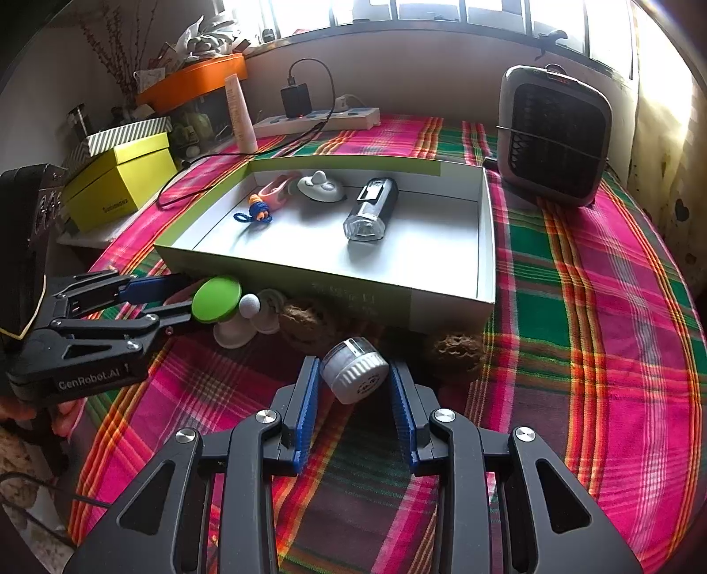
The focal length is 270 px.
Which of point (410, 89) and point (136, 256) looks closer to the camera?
point (136, 256)

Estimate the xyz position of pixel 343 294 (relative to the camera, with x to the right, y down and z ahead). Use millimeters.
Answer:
(-4, -1, 132)

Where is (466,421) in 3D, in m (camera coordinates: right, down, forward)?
(0.036, 0.039, 0.073)

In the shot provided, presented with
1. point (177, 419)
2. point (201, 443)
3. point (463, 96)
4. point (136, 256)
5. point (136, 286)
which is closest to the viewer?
point (201, 443)

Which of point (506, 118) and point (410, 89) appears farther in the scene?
point (410, 89)

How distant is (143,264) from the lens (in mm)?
229

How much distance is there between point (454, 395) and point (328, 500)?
0.076 meters

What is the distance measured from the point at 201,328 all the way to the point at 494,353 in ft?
0.556

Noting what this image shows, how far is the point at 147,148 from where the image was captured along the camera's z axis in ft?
1.102

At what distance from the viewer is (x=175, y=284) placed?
6.93 inches

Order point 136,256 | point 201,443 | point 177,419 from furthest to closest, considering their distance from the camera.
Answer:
point 136,256 > point 177,419 > point 201,443

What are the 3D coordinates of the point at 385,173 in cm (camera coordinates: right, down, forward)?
(3.0, -10.8, 22.2)

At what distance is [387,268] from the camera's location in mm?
173

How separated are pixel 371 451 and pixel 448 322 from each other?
0.223ft

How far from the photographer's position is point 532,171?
0.651ft

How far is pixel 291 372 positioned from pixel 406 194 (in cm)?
17.7

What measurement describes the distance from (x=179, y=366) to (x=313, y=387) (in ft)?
0.353

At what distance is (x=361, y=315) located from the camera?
14.1 cm

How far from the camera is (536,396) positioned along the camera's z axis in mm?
107

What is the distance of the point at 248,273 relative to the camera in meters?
0.151

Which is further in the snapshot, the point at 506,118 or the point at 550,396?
the point at 506,118

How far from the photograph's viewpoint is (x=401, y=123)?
1.302 ft

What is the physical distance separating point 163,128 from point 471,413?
644 millimetres
